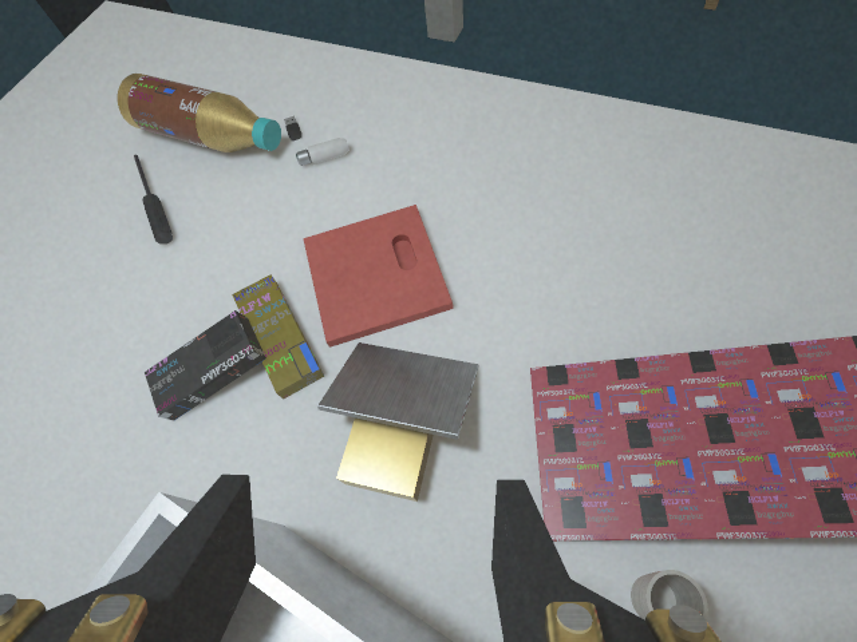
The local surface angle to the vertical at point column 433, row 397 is 60 deg.
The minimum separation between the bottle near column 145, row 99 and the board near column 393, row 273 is 0.11 m.
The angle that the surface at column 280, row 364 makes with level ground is 0 deg.
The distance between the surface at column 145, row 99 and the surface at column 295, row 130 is 0.15 m.
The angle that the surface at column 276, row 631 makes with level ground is 0 deg.
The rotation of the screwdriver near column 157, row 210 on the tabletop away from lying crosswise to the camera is 62 deg.
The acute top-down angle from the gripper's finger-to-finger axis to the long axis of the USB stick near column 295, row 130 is 69 deg.
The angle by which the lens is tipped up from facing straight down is 27 deg.
